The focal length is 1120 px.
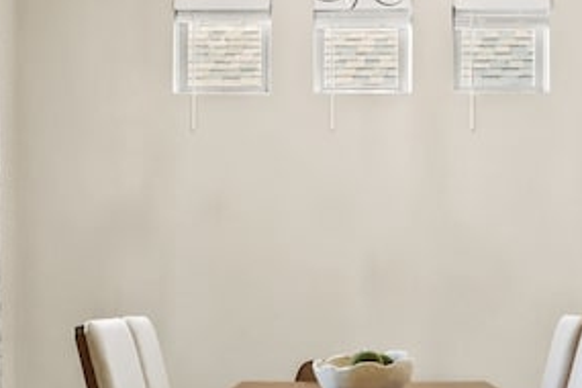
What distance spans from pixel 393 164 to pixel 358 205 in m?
0.23

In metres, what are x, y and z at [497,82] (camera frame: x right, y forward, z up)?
(0.89, 4.85, 0.48)

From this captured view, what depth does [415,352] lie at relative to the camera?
475 centimetres

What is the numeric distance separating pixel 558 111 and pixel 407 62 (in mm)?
682

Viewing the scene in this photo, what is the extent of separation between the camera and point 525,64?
15.9ft

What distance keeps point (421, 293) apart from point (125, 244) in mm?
1291

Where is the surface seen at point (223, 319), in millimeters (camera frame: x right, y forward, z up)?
(-289, 4773, -539)

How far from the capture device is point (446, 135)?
15.8 ft

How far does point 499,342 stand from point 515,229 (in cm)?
49

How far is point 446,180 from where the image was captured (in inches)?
189

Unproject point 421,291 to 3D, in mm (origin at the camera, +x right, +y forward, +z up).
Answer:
(561, 4768, -416)

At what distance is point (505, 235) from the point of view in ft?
15.7

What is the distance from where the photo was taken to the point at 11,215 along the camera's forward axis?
4.77 m

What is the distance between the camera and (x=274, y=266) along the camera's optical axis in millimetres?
4785

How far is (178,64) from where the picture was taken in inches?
192

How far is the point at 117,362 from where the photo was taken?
2.85 metres

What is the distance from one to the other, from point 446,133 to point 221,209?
1.02 m

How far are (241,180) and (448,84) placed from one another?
3.21 feet
